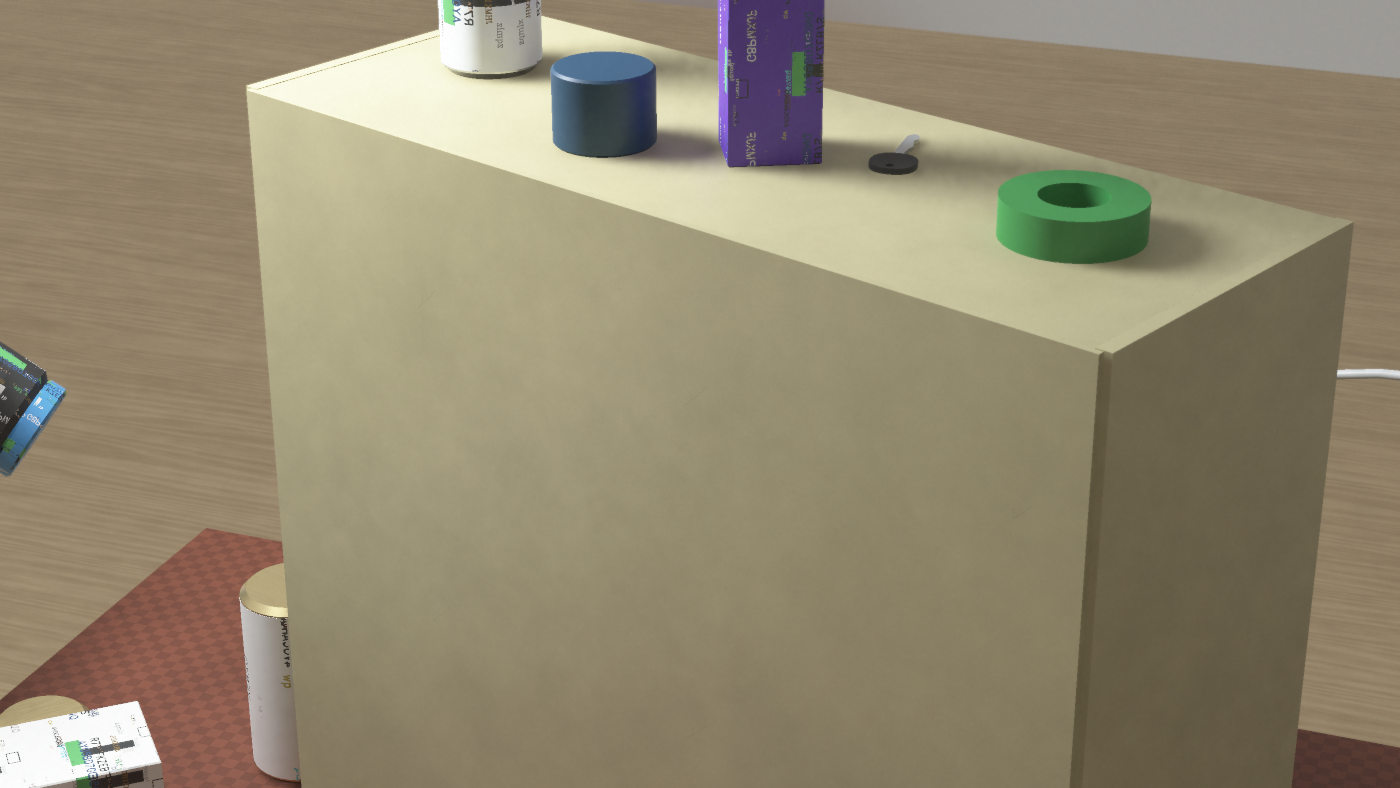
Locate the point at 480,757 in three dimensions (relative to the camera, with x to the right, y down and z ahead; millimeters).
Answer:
(-117, 193, 1351)

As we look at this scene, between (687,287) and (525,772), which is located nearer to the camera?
(687,287)

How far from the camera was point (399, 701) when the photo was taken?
4.542 feet

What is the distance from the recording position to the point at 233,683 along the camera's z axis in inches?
65.15

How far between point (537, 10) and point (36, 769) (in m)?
0.464

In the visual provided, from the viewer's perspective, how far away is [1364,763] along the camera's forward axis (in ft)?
5.134

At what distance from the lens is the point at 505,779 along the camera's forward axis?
134.2cm

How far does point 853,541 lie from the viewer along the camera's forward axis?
1.114 meters

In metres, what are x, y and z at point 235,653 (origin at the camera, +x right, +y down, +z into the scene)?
(-0.309, 0.172, 1.690)

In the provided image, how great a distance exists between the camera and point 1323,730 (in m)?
3.196

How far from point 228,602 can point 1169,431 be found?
886 millimetres

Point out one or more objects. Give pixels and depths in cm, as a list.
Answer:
- cylinder (604, 104): 119.3 cm
- key (896, 159): 119.3 cm

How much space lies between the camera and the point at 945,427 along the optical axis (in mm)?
1057

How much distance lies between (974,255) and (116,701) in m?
0.779

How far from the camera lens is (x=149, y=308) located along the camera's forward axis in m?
4.469

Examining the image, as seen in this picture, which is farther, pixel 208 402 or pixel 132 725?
pixel 208 402

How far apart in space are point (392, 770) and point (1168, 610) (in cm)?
50.3
